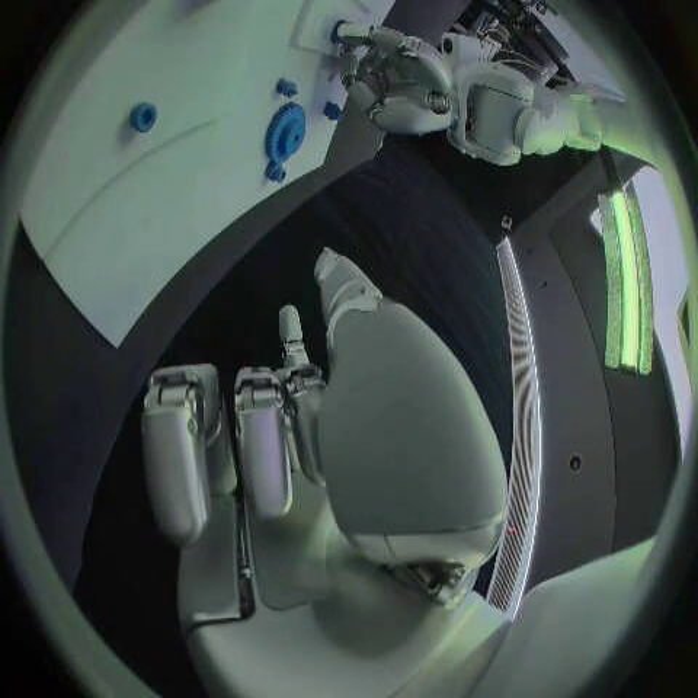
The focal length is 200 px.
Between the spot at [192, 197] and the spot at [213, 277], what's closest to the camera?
spot at [192, 197]
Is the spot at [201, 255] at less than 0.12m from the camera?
Nope
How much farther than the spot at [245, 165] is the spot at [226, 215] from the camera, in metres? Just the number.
0.027
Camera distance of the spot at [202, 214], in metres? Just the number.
0.151
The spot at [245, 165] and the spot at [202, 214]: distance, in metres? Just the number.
0.063
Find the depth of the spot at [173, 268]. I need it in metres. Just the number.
0.152
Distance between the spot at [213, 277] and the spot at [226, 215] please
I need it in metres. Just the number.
0.086
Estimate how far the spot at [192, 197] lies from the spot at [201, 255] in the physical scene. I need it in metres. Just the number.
0.084
